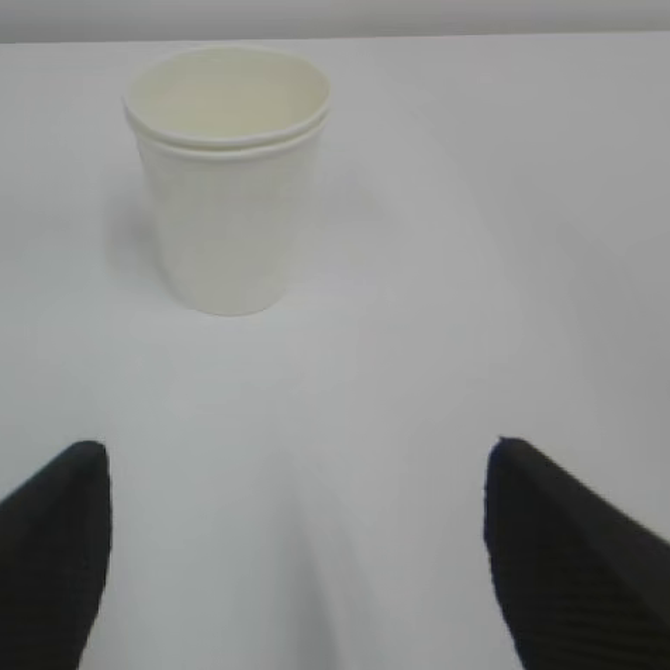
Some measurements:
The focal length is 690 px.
The displacement from the fingertips to the paper cup seen at 231,179 in the end-effector frame is 0.021 m to the left, 0.031 m up and 0.126 m forward.
